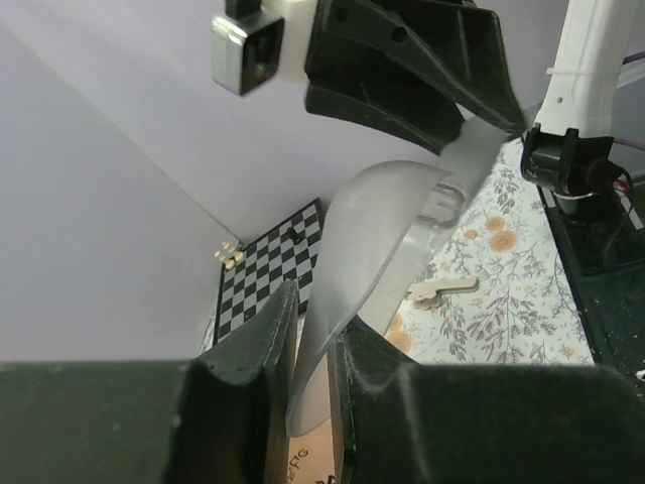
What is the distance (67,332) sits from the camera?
2.273 feet

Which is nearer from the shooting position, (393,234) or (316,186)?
(393,234)

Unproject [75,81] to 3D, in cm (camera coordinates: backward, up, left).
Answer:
(-82.2, 34.6, 50.4)

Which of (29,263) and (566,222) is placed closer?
(566,222)

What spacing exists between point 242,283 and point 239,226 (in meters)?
0.217

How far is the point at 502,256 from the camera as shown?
57.0 cm

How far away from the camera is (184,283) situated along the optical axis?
939 mm

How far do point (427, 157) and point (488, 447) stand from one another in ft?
2.799

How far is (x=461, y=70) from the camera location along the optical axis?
21.5 centimetres

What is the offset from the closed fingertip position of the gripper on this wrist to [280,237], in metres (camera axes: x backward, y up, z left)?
(-0.797, 0.038, 0.080)

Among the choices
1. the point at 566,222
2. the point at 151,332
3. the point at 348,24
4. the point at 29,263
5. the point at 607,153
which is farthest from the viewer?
the point at 151,332

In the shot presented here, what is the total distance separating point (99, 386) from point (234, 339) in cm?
6.0

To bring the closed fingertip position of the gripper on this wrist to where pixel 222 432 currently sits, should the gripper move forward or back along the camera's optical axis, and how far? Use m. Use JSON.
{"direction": "back", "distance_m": 0.104}

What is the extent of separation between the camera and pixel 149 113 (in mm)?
856

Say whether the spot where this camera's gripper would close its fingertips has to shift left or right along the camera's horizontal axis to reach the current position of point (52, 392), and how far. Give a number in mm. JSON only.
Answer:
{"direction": "left", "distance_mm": 20}

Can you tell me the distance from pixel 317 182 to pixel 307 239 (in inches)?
5.76

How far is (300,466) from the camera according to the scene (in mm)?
280

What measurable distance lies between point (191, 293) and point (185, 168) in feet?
0.992

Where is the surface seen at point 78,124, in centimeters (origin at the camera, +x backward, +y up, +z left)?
(-82.0, 25.4, 49.6)

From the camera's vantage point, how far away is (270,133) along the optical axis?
848 millimetres

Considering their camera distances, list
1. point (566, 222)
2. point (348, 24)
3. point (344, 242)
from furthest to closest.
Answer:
point (566, 222), point (348, 24), point (344, 242)

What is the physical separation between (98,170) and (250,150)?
325 millimetres

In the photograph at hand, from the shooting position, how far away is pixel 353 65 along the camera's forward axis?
0.784ft

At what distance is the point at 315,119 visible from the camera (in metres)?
0.806

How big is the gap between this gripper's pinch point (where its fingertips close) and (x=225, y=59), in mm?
150

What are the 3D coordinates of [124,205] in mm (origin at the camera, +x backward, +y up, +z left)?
(-861, 89, 416)

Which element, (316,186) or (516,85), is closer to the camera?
(516,85)
